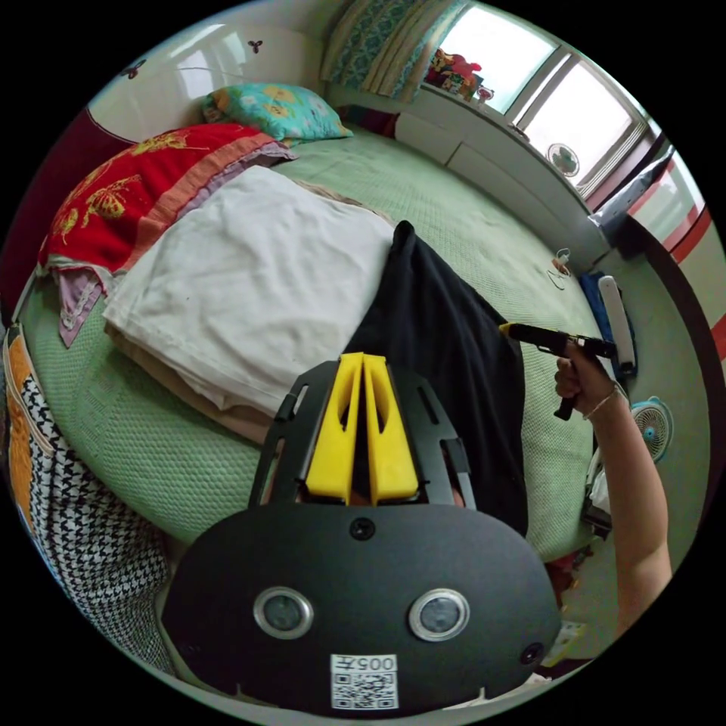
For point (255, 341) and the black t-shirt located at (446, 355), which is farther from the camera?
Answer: the black t-shirt located at (446, 355)
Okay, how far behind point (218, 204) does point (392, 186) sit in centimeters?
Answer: 33.2 cm
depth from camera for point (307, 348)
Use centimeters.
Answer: 20.5 cm
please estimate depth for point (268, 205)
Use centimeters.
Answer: 22.2 cm
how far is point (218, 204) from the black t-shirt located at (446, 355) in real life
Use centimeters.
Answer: 37.3 cm
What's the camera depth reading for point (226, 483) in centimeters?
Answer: 17.7 cm
